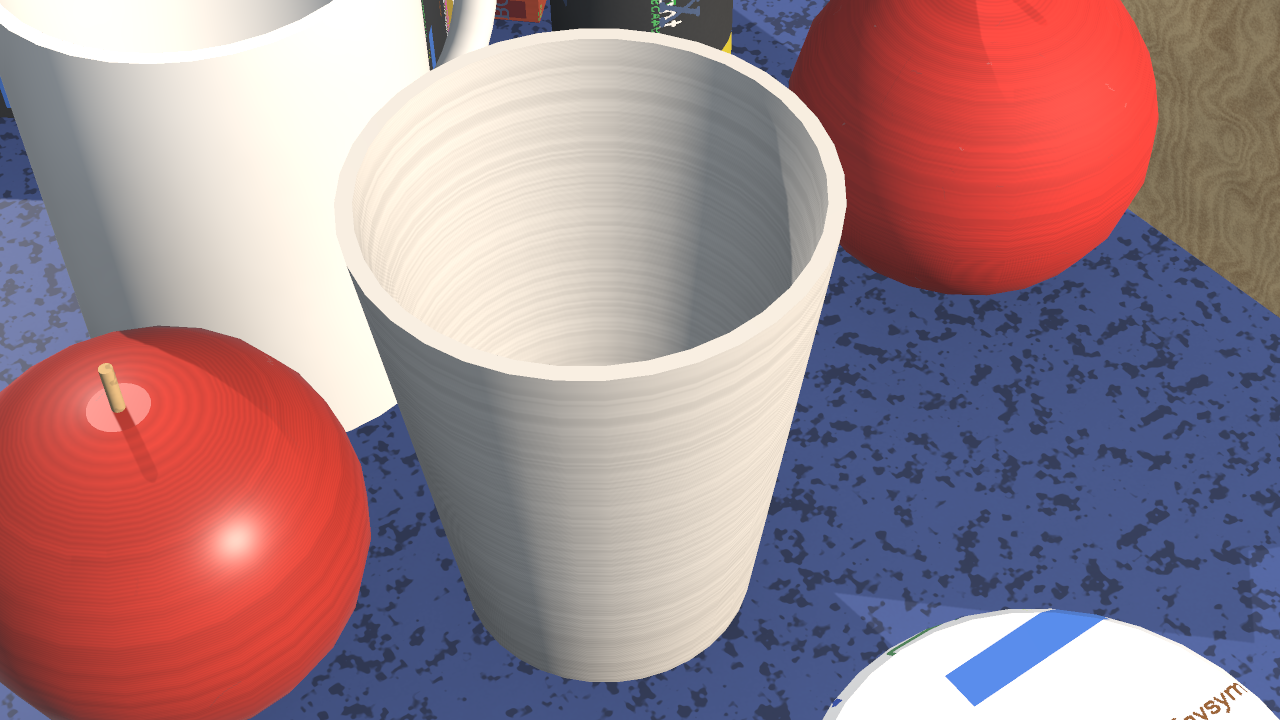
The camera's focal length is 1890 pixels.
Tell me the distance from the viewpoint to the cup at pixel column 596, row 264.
about 37.5 cm
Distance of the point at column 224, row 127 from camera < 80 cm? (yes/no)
yes
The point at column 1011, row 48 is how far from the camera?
about 38.9 cm
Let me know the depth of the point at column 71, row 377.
about 33.5 cm
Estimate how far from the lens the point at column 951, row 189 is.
about 39.3 cm
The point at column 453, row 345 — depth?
about 29.2 cm
